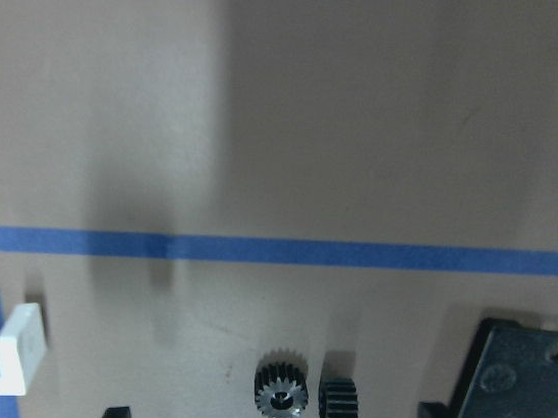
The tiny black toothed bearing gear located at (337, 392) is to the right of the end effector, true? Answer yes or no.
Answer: yes
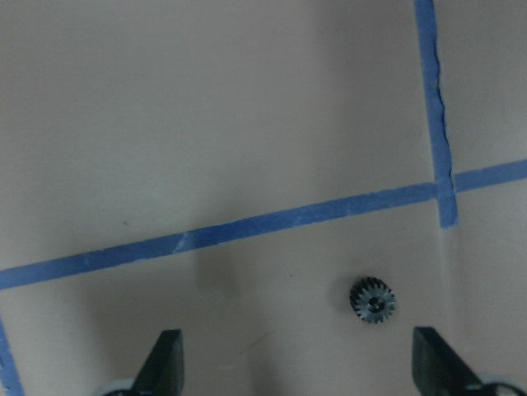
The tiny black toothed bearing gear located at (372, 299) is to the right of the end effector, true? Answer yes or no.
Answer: yes
